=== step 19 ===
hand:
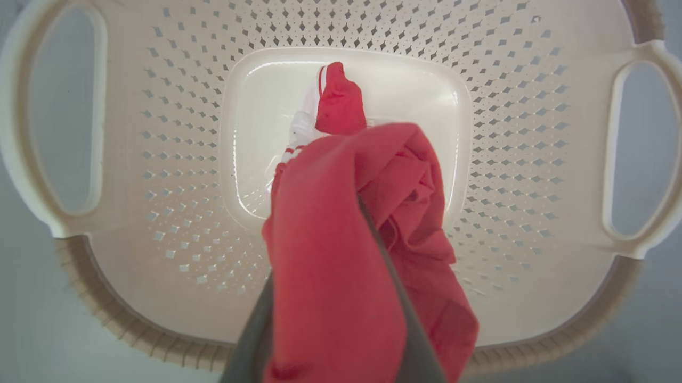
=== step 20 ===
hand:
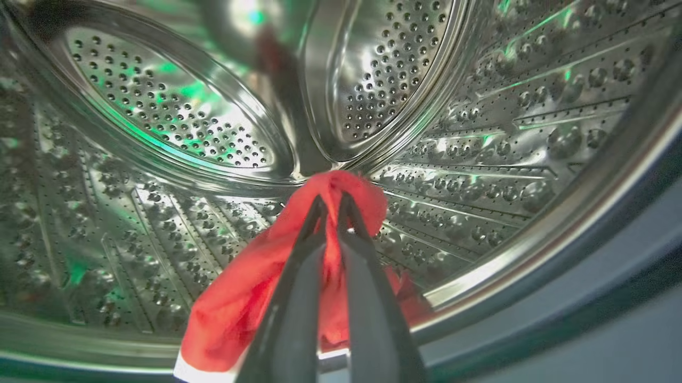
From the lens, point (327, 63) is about 338 mm away.
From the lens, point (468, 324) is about 146 mm away.
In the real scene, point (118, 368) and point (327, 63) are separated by 350 mm, point to point.
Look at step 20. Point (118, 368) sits 158 mm from the camera.
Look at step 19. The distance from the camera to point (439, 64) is 247 mm.
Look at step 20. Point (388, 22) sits 322 mm from the camera.
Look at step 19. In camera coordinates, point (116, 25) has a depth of 130 mm.
